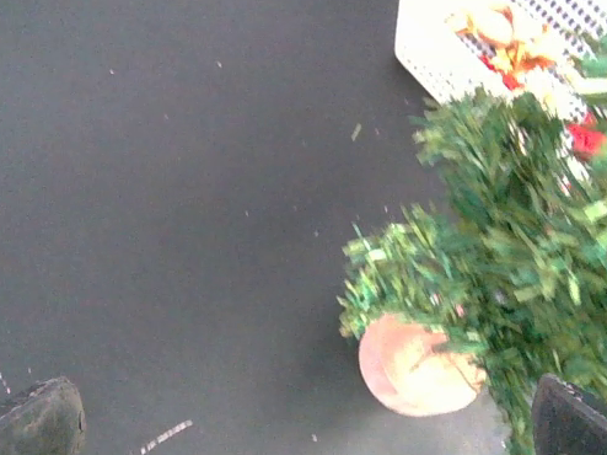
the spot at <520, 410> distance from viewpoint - 10 inches.
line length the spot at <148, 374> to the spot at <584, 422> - 14 inches.
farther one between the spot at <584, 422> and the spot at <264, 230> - The spot at <264, 230>.
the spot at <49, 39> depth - 19 inches.
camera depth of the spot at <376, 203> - 19 inches.
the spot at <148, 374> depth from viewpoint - 15 inches.
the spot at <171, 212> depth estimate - 17 inches.
